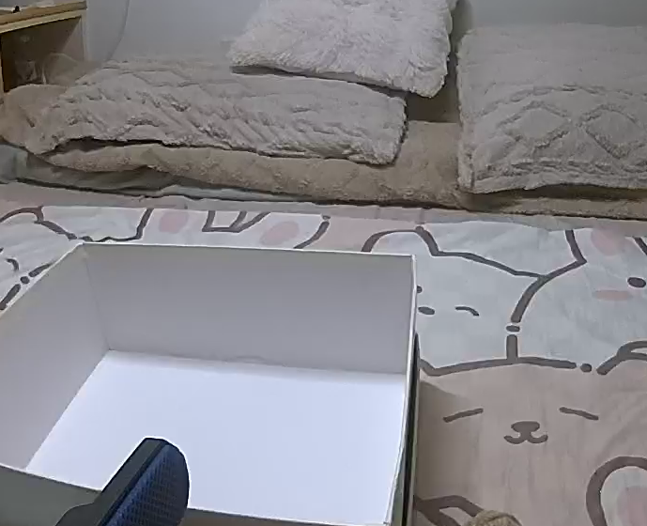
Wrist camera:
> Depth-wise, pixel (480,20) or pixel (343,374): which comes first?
pixel (343,374)
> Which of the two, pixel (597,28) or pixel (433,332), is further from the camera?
pixel (597,28)
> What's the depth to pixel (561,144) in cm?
80.2 cm
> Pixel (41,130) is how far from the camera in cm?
94.4 cm
